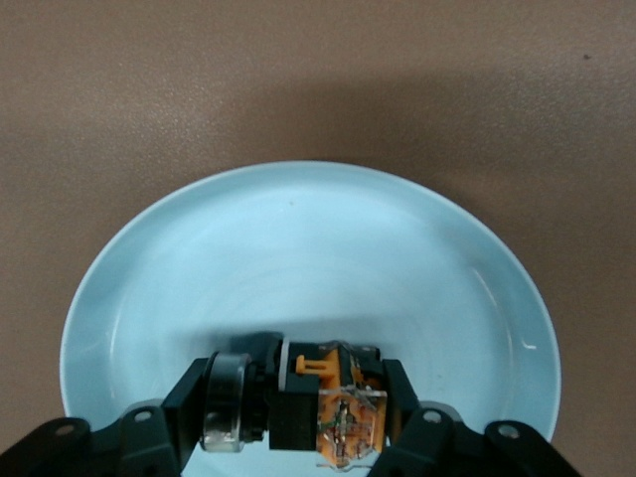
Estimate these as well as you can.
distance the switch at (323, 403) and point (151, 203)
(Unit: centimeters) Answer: 9.5 cm
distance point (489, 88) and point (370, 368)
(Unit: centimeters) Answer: 10.6 cm
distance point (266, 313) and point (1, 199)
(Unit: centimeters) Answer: 10.9 cm
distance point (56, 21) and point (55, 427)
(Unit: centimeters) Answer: 12.6 cm
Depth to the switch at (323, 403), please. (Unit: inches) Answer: 5.0 in
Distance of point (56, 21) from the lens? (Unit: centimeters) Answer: 12.6 cm
